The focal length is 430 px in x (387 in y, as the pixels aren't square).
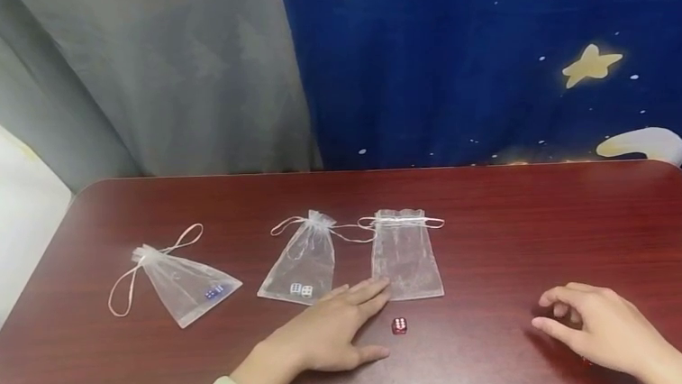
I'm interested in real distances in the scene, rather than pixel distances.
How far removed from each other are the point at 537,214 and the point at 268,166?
436 mm

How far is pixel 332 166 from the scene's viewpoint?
0.713m

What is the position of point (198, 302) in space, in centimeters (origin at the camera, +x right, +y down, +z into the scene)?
(-17.7, 15.3, 55.0)

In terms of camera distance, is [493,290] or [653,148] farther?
[653,148]

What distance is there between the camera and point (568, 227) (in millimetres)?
615

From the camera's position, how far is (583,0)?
0.465 m

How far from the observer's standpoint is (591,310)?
0.429m

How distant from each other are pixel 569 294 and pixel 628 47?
0.357 meters

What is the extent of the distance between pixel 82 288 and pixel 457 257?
1.650ft

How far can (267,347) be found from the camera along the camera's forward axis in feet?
1.428

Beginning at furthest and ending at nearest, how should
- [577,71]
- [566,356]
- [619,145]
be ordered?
[619,145] > [577,71] > [566,356]

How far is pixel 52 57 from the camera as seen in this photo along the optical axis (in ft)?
2.062

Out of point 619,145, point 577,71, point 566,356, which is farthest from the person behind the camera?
point 619,145

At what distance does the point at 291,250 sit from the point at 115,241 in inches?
10.48

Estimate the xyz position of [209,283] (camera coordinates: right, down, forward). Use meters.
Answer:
(-0.169, 0.131, 0.566)

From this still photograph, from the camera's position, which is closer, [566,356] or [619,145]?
[566,356]

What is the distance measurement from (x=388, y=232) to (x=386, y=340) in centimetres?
16.3

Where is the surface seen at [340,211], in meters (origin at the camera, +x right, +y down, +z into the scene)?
(0.001, 0.032, 0.654)

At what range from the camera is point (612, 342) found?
40.5cm

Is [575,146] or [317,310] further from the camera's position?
[575,146]

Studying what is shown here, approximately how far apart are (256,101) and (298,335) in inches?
14.07

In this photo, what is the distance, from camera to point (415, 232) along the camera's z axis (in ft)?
1.973

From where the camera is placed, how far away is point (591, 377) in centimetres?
47.0
